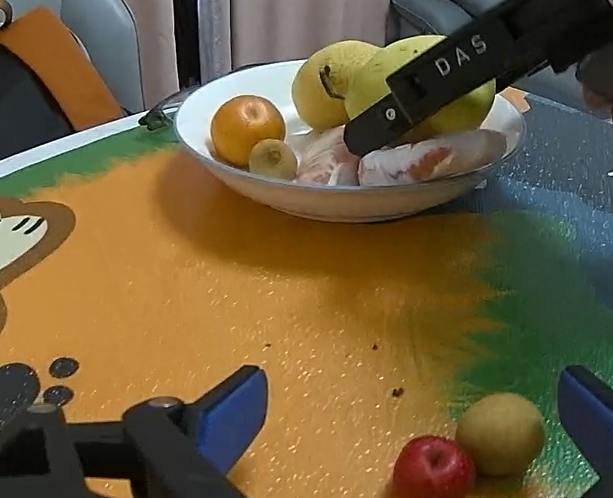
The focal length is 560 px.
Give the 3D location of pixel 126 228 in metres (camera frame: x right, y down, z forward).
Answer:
(-0.098, -0.010, 0.291)

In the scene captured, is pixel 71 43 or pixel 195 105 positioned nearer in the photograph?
pixel 195 105

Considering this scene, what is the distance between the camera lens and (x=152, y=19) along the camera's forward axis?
1423 mm

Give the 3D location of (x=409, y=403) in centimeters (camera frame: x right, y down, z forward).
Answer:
(3.5, 5.5, 19.0)

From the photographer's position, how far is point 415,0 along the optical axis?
1942mm

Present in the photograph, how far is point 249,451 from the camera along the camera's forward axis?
17.6cm

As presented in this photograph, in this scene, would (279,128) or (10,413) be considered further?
(279,128)

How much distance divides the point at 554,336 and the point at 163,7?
58.34 inches

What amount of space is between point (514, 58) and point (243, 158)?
0.564 feet

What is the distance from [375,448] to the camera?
17.5 centimetres

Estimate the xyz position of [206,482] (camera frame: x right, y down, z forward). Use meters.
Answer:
(-0.016, 0.034, 0.078)

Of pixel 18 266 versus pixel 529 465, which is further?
pixel 18 266

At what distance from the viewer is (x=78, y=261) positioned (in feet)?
0.875

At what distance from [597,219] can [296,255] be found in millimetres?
171

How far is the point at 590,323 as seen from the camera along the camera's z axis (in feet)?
0.715

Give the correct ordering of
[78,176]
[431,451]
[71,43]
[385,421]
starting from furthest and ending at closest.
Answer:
1. [71,43]
2. [78,176]
3. [385,421]
4. [431,451]

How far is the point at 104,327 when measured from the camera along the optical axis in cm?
22.8

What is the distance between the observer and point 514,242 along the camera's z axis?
10.64 inches

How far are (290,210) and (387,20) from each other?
198.9 centimetres

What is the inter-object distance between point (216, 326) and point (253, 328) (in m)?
0.015

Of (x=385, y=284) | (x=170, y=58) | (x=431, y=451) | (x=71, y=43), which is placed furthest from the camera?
(x=170, y=58)

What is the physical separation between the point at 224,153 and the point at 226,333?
12.3 centimetres

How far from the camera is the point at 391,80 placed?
0.209m
